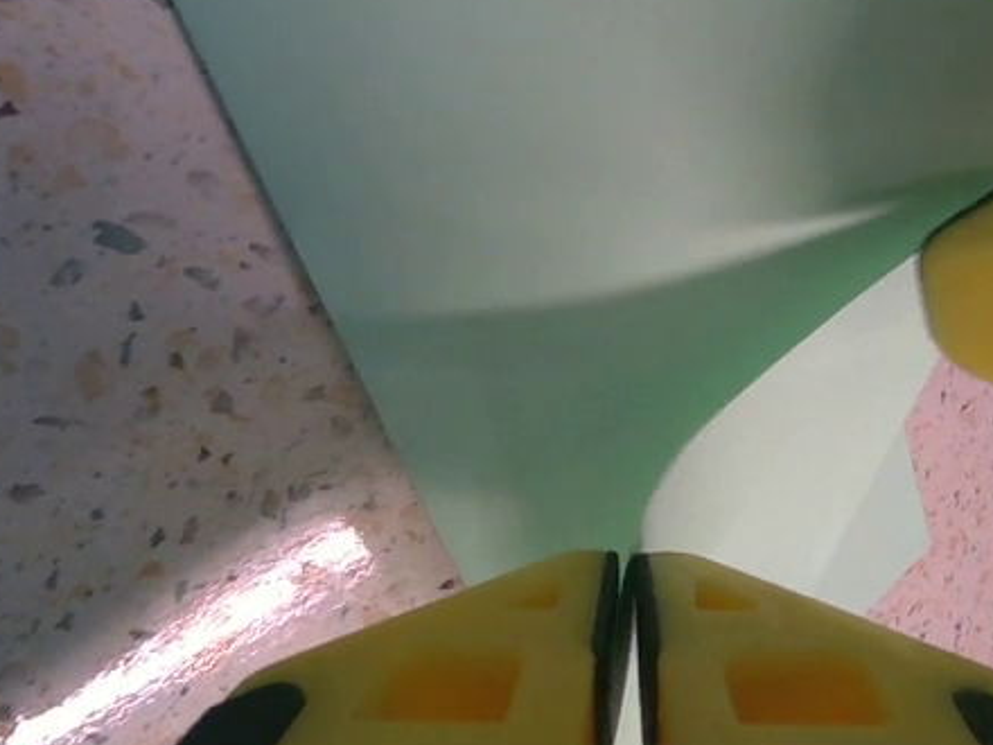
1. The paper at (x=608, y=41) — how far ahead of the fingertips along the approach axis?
4.6 centimetres
